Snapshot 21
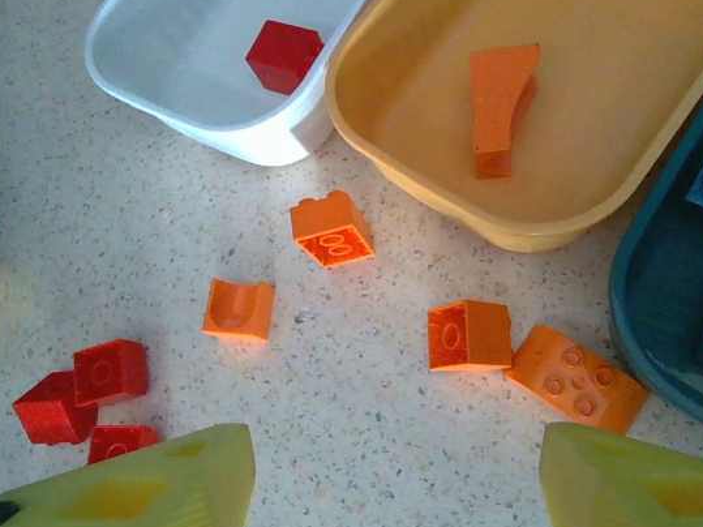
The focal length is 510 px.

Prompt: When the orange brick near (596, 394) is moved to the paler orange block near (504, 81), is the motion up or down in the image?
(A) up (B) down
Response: (A) up

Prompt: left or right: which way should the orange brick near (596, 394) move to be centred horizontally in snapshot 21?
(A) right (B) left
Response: (B) left

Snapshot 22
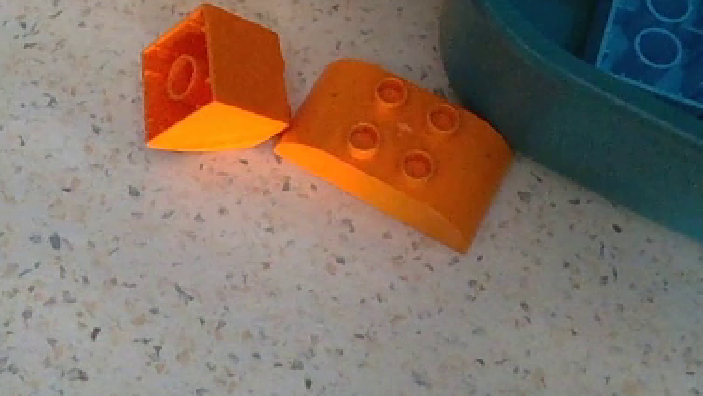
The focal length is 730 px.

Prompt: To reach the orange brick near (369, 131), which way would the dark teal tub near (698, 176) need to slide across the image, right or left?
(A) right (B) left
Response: (B) left

